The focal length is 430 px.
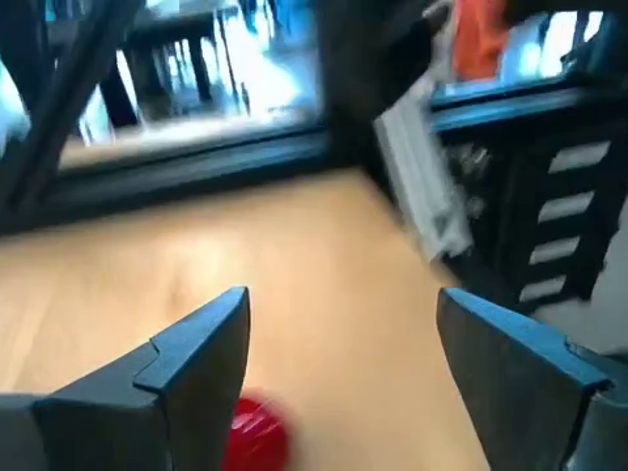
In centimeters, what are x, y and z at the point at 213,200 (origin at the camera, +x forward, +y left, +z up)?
(24.9, 5.9, 2.0)

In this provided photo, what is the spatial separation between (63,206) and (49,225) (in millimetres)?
15

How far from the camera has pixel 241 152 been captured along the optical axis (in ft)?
0.91

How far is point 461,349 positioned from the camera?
96 millimetres

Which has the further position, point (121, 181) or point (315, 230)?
point (121, 181)

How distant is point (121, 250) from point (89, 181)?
84 millimetres

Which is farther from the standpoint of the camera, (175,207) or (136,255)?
(175,207)

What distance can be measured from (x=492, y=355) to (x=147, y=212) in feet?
0.70

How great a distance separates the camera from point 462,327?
0.10 metres

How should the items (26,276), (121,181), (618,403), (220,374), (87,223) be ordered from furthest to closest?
1. (121,181)
2. (87,223)
3. (26,276)
4. (220,374)
5. (618,403)

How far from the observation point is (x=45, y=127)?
0.24m

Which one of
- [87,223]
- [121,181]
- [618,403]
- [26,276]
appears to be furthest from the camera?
[121,181]

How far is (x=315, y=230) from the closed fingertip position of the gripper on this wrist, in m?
0.11

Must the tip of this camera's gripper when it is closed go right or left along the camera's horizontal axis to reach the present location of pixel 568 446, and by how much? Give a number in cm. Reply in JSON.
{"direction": "right", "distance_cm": 3.0}

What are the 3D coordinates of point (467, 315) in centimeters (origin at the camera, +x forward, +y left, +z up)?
(9.2, -3.3, -1.7)

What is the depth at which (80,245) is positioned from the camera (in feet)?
0.73

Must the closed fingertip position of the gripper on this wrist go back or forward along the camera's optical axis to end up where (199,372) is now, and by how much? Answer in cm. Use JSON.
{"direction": "back", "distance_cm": 4.0}

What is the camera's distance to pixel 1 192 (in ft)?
0.77

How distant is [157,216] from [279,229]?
0.07 metres

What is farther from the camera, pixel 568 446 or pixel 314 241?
pixel 314 241

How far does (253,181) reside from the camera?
260 mm

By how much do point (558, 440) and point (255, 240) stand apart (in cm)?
16.2

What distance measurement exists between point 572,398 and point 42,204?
271mm

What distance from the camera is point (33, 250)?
225 millimetres

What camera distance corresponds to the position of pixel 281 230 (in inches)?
8.46

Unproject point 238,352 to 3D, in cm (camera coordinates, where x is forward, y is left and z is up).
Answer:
(9.2, 1.6, -2.6)

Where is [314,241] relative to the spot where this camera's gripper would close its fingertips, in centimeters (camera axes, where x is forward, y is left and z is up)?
(9.6, 0.8, 1.8)
